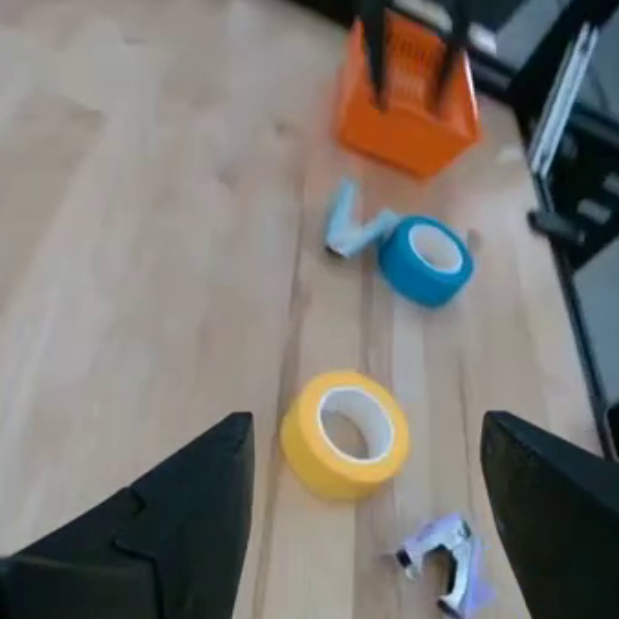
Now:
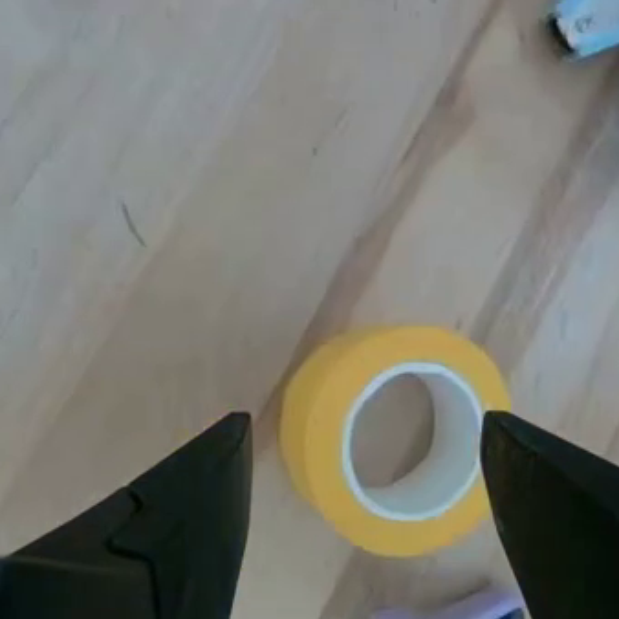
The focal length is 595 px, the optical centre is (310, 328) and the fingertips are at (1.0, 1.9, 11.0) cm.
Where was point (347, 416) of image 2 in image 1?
[316, 415]
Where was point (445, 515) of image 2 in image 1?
[388, 455]
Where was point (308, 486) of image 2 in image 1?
[311, 454]
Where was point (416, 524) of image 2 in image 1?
[376, 463]
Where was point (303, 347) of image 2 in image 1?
[279, 409]
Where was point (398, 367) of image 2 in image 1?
[333, 390]
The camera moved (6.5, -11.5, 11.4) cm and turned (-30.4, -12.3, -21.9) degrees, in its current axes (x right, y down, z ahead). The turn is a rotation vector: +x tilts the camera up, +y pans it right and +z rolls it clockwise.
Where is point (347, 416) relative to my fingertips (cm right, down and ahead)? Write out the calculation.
Same point in image 1: (316, 415)
Lens distortion: small
Without the rotation = (316, 415) rotated by (30.4, 12.3, 21.9) degrees = (479, 114)
Disparity in y = 114 − 416 = -302 px
Pixels from centre = 114 − 328 = -214 px
Depth = (focal length × move down − pixels from centre × move ahead) / disparity = (595 × (-11.5) − (-214) × 11.4) / (-302) = (-6842.5 − (-2439.6)) / (-302) = -4402.9 / (-302) = 14.6 cm
Right of the camera = (x − centre x) × depth / focal length = (347 − 310) × 14.6 / 595 = 0.9 cm
Down from the camera = (y − centre y) × depth / focal length = (416 − 328) × 14.6 / 595 = 2.2 cm
Offset = (right, down, depth) − fingertips = (0.9, 2.2, 14.6) − (1.0, 1.9, 11.0) = (-0.1, 0.3, 3.6) cm
If I closed now, would that point be between the fingertips? no
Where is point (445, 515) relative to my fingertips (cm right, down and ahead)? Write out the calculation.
Same point in image 1: (388, 455)
Lens distortion: small
Without the rotation = (388, 455) rotated by (30.4, 12.3, 21.9) degrees = (532, 185)
Disparity in y = 185 − 515 = -330 px
Pixels from centre = 185 − 328 = -143 px
Depth = (focal length × move down − pixels from centre × move ahead) / disparity = (595 × (-11.5) − (-143) × 11.4) / (-330) = (-6842.5 − (-1630.2)) / (-330) = -5212.3 / (-330) = 15.8 cm
Right of the camera = (x − centre x) × depth / focal length = (445 − 310) × 15.8 / 595 = 3.6 cm
Down from the camera = (y − centre y) × depth / focal length = (515 − 328) × 15.8 / 595 = 5.0 cm
Offset = (right, down, depth) − fingertips = (3.6, 5.0, 15.8) − (1.0, 1.9, 11.0) = (2.6, 3.1, 4.8) cm
If I closed now, would that point be between the fingertips? no
